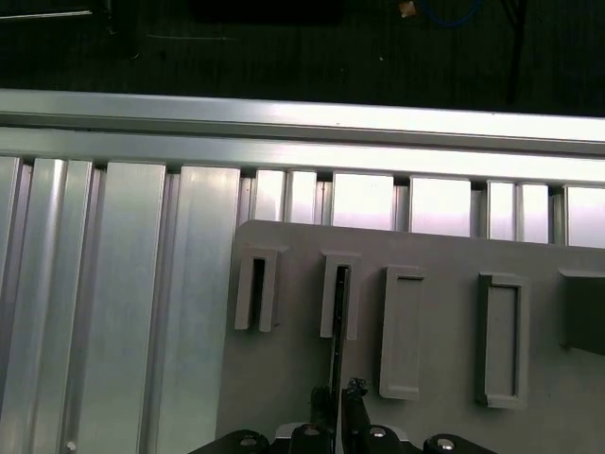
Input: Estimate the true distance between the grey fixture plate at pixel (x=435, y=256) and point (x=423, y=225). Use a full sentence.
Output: From the grey fixture plate at pixel (x=435, y=256) to point (x=423, y=225) it is 0.017 metres.
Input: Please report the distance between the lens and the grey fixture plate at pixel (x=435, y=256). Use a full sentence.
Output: In camera coordinates, the grey fixture plate at pixel (x=435, y=256) has a depth of 0.181 metres.
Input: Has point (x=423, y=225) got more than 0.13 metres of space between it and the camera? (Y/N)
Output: Y
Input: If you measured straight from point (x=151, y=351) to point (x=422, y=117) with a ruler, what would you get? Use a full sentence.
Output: The actual distance between point (x=151, y=351) and point (x=422, y=117) is close to 0.180 metres.
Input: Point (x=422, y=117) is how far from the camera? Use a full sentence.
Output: From the look of it, point (x=422, y=117) is 0.191 metres from the camera.
